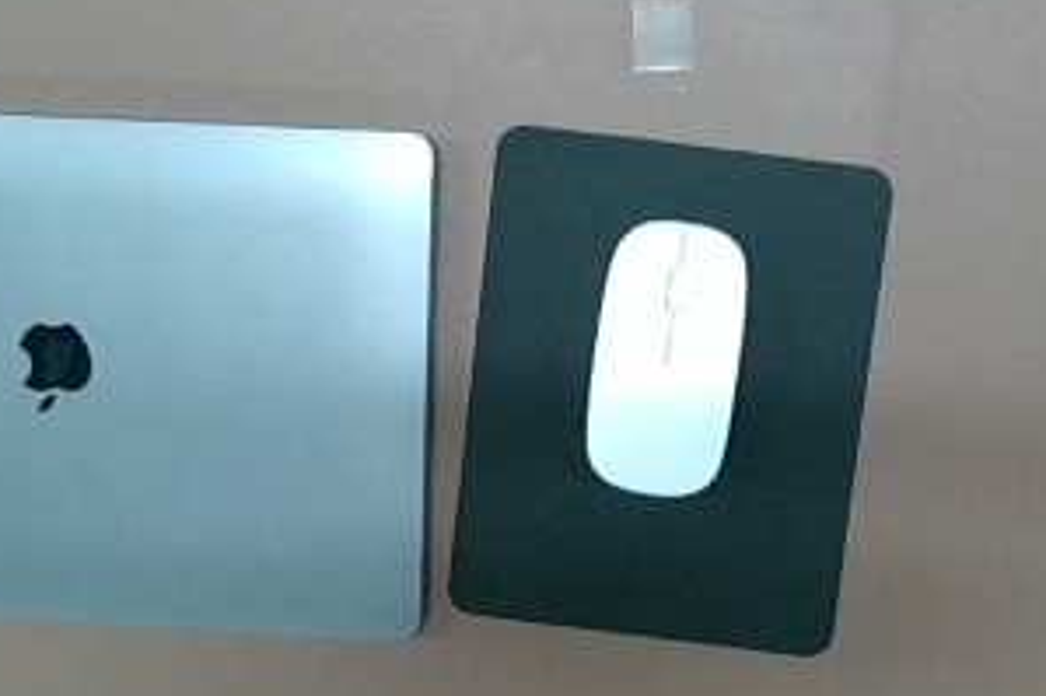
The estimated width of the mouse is 5.8 cm.
